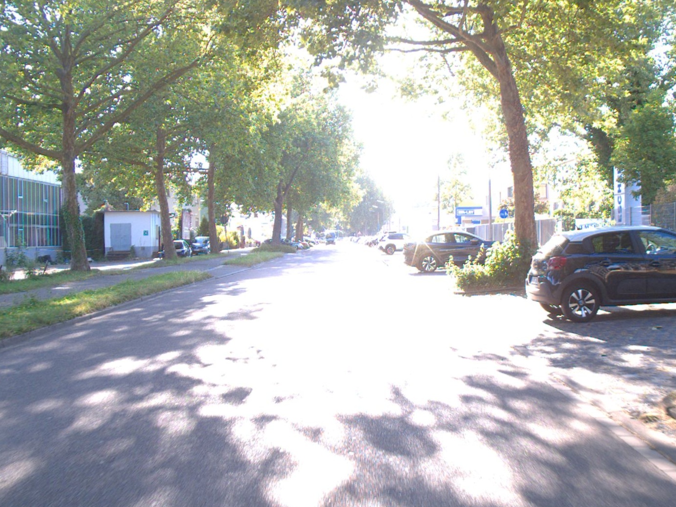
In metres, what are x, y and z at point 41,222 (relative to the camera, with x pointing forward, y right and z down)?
(64.71, -23.84, -2.36)

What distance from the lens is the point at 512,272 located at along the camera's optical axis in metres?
20.0

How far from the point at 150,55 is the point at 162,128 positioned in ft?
28.9

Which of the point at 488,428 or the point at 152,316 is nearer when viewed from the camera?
the point at 488,428

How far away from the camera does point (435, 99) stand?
82.0ft

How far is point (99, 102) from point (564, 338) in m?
31.1

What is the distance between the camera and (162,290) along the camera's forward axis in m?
22.7

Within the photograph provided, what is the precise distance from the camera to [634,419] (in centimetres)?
648

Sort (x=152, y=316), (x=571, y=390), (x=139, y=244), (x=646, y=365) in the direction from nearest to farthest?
(x=571, y=390)
(x=646, y=365)
(x=152, y=316)
(x=139, y=244)

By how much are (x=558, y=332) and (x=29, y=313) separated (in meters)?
8.79

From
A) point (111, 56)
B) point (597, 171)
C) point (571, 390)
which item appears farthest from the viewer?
point (597, 171)

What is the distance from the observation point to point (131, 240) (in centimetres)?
6811

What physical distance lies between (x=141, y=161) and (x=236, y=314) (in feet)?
102

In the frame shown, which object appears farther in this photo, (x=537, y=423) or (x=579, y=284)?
(x=579, y=284)

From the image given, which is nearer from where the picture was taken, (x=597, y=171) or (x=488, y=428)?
(x=488, y=428)

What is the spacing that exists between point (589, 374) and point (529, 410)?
1.86 m

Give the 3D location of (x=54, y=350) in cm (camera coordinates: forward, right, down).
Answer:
(1096, -386, 126)

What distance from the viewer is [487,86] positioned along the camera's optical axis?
2533 centimetres

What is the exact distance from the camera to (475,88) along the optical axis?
24092mm

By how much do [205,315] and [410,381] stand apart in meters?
8.03

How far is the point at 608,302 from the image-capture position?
13041mm

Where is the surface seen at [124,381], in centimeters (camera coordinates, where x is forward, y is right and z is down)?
(836, -222, 127)

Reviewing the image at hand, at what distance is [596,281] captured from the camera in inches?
519
